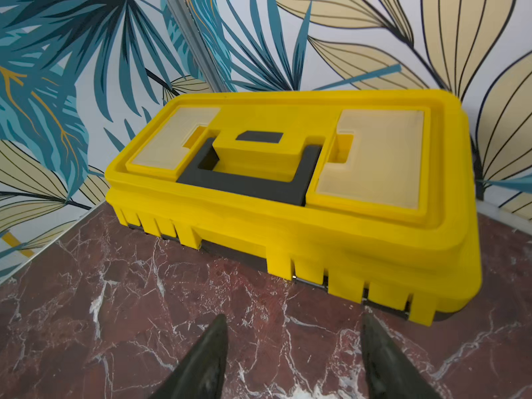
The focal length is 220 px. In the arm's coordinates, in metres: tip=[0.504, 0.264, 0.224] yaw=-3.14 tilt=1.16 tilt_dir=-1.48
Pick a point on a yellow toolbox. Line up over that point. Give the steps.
Yellow toolbox: pixel (328, 182)
Going straight down, the gripper lands at: (326, 367)
Offset right in the image ≈ 0.021 m
Offset up in the image ≈ 0.093 m
Image right, in the arm's axes = (cos(yaw), sin(yaw)) = (cos(-3.14), sin(-3.14)) = (-1.000, -0.002)
Image up, in the arm's axes = (-sin(yaw), cos(yaw)) = (0.002, -1.000)
Move = offset right · image right + offset up · image up = 0.021 · (-1.000, -0.002) + 0.093 · (0.002, -1.000) = (-0.021, -0.093) m
Goal = tip + move = (0.504, 0.264) + (-0.021, -0.093) = (0.483, 0.171) m
Distance to move = √((-0.021)² + (-0.093)²) = 0.095 m
Lined up before moving (within 0.02 m)? 0.095 ≥ 0.02, so no
